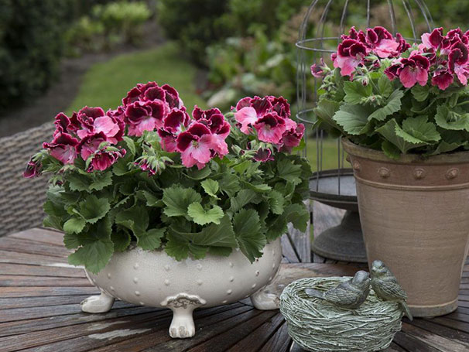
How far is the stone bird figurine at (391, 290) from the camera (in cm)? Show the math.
Endpoints: (371, 264), (411, 320)
True span ≈ 8.5 cm
Span in the image = √((411 - 371)² + (320 - 264)²) = 69 px
Focal length ≈ 1300 px
Distance from the camera = focal length · true span / span in the image = 1300 · 8.5 / 69 = 160.1 cm
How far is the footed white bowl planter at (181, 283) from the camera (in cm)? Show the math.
Endpoints: (86, 273), (281, 260)
True span ≈ 25.0 cm
Span in the image = √((281 - 86)² + (273 - 260)²) = 195 px
Distance from the camera = focal length · true span / span in the image = 1300 · 25.0 / 195 = 166.7 cm
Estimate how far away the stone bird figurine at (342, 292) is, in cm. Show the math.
Endpoints: (306, 295), (369, 274)
True span ≈ 8.0 cm
Span in the image = √((369 - 306)² + (295 - 274)²) = 66 px
Distance from the camera = focal length · true span / span in the image = 1300 · 8.0 / 66 = 157.6 cm
